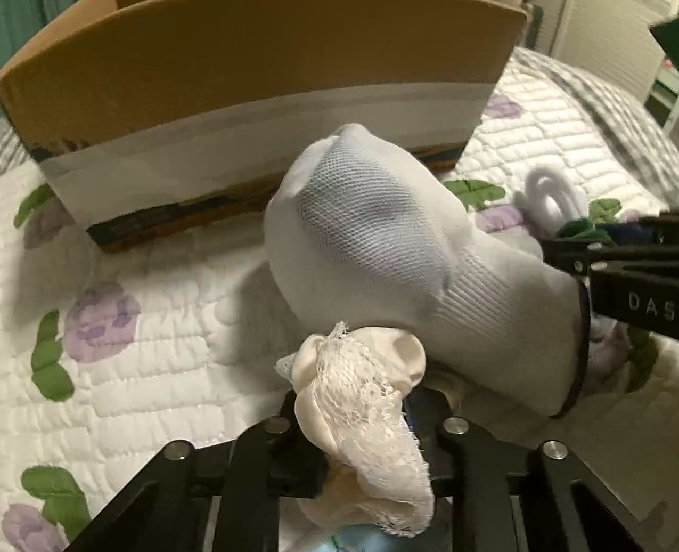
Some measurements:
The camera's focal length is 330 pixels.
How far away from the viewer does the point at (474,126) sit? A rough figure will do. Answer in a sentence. The distance between the lens and the point at (474,126) is 15 cm.
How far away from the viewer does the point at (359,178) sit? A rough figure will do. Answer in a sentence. The distance between the lens and the point at (359,178) is 8 cm.
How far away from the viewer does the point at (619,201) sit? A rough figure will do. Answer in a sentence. The distance between the lens and the point at (619,201) is 17 cm.
